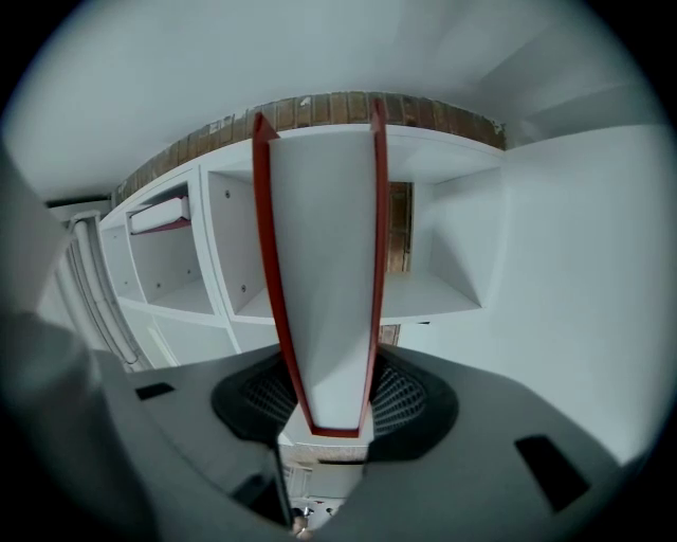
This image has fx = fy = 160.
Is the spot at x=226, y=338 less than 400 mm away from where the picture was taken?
no
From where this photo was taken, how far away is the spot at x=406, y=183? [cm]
45.4 cm
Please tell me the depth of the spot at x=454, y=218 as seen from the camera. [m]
0.321 m
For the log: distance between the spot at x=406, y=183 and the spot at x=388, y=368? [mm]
535 mm
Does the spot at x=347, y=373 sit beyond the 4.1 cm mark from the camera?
yes
